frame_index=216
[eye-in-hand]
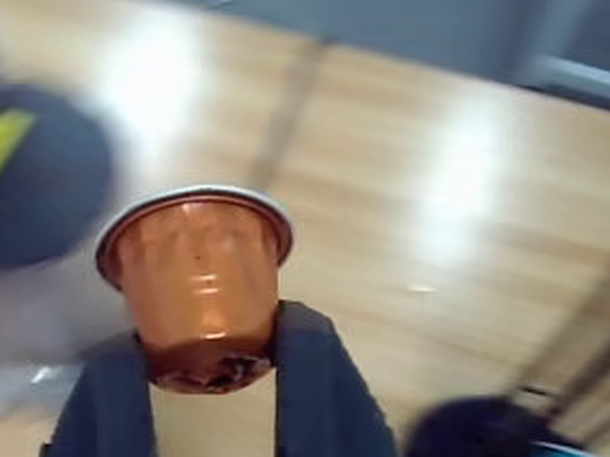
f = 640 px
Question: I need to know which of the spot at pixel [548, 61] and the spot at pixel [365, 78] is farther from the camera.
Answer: spot at pixel [548, 61]

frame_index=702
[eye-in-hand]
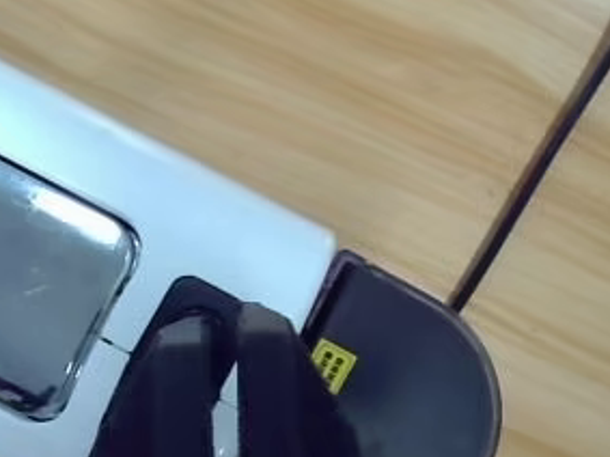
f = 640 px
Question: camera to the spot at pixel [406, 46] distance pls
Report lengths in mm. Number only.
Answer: 389

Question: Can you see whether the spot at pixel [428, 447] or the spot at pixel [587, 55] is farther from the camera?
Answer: spot at pixel [587, 55]

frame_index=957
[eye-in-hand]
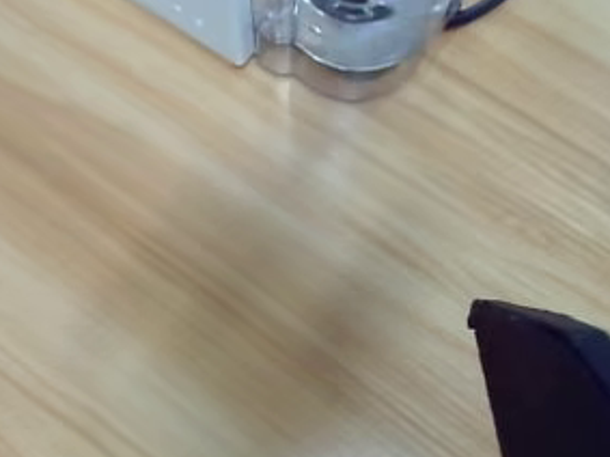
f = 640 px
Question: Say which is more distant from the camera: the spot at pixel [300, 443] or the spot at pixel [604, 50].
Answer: spot at pixel [604, 50]

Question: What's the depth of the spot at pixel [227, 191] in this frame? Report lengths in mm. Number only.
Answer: 302

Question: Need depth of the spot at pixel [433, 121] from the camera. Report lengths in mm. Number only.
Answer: 315

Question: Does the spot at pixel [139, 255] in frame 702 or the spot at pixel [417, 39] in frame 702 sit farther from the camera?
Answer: spot at pixel [417, 39] in frame 702

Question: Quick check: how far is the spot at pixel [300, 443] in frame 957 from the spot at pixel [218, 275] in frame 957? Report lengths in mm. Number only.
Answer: 84

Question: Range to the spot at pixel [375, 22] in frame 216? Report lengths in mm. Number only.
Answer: 2008

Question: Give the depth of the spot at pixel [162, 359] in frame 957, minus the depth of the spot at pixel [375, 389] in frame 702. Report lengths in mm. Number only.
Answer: 87

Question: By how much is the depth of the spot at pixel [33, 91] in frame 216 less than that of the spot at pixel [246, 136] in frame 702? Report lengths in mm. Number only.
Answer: 95

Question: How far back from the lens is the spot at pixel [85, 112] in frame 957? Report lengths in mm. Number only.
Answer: 312

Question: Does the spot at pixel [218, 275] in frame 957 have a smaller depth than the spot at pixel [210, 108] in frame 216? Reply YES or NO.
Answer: YES

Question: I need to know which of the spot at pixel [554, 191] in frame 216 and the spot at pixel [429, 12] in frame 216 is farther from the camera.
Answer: spot at pixel [429, 12] in frame 216

